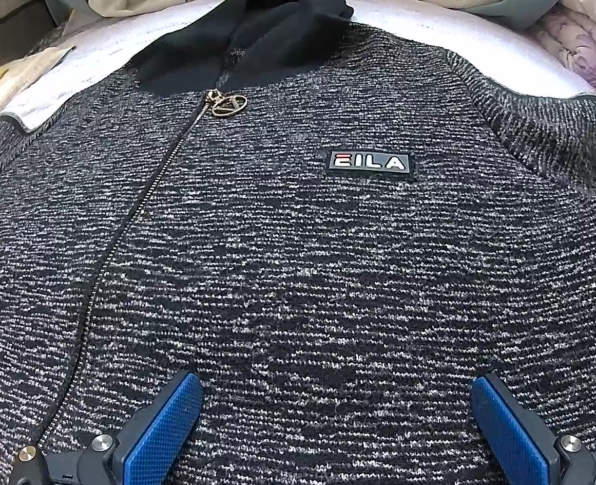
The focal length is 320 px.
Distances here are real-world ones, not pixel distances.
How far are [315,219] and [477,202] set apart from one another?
7.9 cm

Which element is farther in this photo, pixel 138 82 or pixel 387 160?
pixel 138 82

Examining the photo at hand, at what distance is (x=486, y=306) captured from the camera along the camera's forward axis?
0.105 meters

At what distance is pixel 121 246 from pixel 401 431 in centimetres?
14.9

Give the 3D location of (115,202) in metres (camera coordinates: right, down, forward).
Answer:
(-0.110, -0.027, 0.168)

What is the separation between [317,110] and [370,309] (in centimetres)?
15.0

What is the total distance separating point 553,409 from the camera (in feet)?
0.243

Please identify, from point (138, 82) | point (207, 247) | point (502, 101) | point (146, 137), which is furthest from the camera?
point (138, 82)

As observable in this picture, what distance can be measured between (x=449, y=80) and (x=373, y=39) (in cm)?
8.5

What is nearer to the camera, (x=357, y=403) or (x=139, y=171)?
(x=357, y=403)

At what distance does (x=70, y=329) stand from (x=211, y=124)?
161mm

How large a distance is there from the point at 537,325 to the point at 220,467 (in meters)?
0.127

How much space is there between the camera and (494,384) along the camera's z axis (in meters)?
0.079

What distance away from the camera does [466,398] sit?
0.087 m

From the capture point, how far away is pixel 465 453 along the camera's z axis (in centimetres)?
7.5

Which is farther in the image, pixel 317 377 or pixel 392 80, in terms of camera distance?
pixel 392 80

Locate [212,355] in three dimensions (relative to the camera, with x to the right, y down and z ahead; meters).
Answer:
(-0.031, 0.039, 0.105)

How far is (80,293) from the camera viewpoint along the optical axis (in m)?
0.128

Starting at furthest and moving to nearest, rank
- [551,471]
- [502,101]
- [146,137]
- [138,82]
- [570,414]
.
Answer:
[138,82] > [146,137] > [502,101] > [570,414] > [551,471]

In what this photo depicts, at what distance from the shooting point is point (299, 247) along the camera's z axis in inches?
5.23

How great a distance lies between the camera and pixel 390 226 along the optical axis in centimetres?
13.4

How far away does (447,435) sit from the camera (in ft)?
0.262

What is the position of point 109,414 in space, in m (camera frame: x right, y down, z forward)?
(-0.073, 0.060, 0.090)
